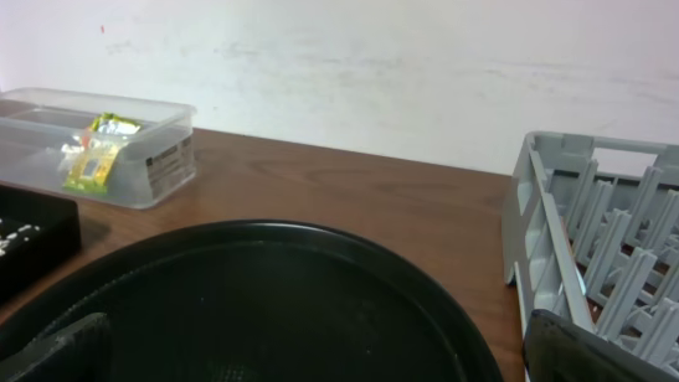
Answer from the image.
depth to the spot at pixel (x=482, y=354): 28.4 centimetres.
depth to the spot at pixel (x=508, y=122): 56.4 centimetres.
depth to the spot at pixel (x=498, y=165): 59.4 centimetres.
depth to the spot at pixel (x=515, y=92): 54.5 centimetres.
